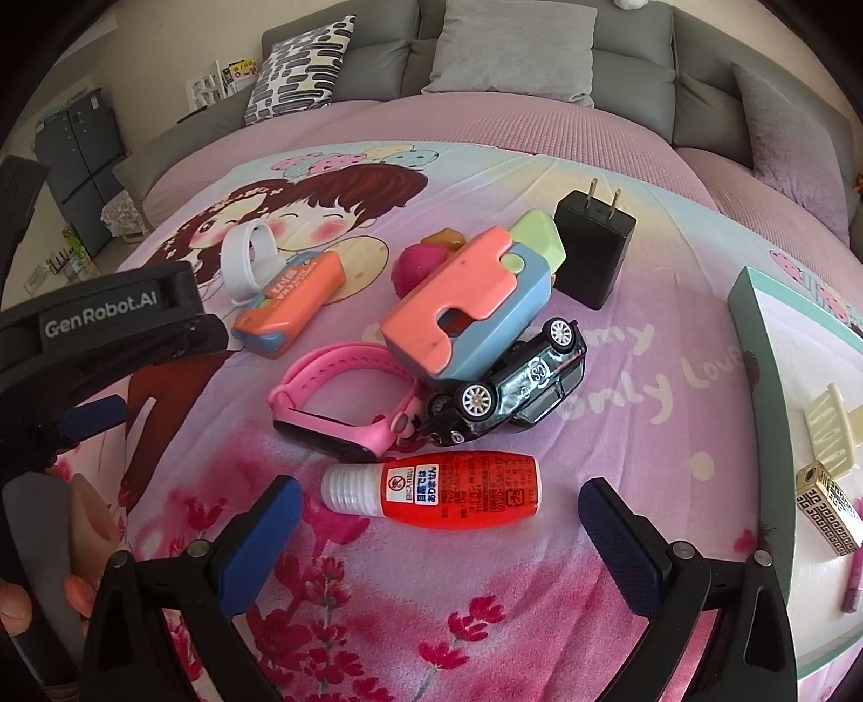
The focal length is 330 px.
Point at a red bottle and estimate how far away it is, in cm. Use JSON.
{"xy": [447, 492], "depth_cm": 10.1}
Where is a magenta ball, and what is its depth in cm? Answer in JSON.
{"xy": [421, 265], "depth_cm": 14.1}
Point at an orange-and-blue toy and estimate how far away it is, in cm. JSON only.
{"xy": [291, 302], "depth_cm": 15.5}
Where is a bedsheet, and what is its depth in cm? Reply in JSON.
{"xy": [431, 620], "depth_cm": 9.1}
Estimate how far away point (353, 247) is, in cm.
20.4
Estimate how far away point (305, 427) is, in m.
0.116
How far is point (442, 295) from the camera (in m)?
0.119
